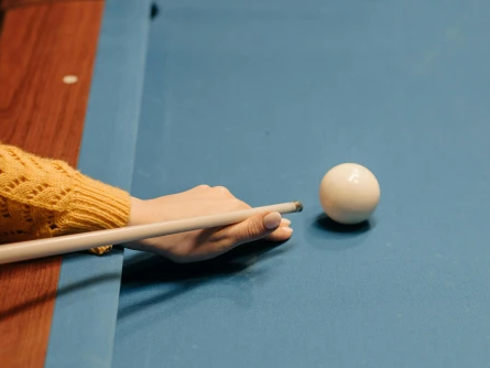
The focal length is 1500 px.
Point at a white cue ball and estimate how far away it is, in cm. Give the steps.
Pixel: (349, 193)
Opposite edges: (327, 214), (371, 172)
Span in pixels = sqrt((371 - 327)^2 + (214 - 172)^2) = 61 px
Real span: about 5.7 cm
Distance from the camera = focal length * real span / span in pixels = 1500 * 5.7 / 61 = 140.2 cm
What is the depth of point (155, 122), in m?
1.577
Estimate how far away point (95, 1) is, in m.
1.687
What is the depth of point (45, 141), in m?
1.456
